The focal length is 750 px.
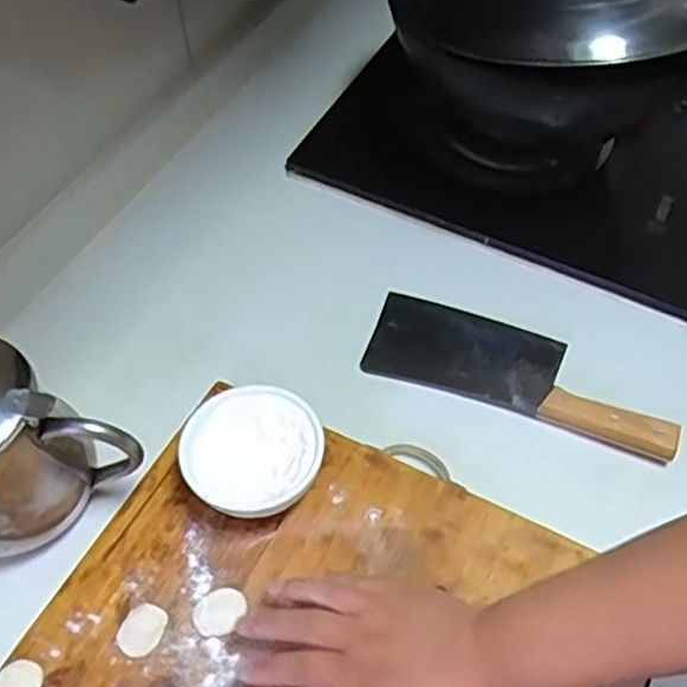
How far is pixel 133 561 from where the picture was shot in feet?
1.775

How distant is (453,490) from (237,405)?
6.87 inches

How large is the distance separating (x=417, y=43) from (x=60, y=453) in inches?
17.16

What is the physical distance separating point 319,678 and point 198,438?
0.182 m

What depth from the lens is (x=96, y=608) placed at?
523 millimetres

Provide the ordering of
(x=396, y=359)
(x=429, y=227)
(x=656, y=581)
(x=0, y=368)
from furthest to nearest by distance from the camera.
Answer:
(x=429, y=227), (x=396, y=359), (x=0, y=368), (x=656, y=581)

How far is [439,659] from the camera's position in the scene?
16.80 inches

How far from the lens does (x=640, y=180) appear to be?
0.786 m

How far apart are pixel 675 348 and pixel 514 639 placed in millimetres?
389

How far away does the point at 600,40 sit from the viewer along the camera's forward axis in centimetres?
57.0

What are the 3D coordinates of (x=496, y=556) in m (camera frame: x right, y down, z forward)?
(0.112, 0.155, 0.535)

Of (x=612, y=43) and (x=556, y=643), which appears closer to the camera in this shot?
(x=556, y=643)

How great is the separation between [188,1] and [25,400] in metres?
0.472

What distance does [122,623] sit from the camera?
0.512 meters

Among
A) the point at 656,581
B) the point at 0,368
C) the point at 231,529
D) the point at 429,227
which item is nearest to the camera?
the point at 656,581

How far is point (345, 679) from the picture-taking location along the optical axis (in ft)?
1.438

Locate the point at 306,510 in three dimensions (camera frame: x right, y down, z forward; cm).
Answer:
(-2.7, 12.5, 56.3)

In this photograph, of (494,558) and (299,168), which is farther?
(299,168)

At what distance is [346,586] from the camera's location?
0.475m

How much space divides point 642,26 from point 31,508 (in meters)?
0.585

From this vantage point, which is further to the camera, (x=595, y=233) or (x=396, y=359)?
(x=595, y=233)

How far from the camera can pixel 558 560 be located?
20.94 inches

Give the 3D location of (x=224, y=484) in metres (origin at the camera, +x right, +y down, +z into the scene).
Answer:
(-0.080, 0.097, 0.519)
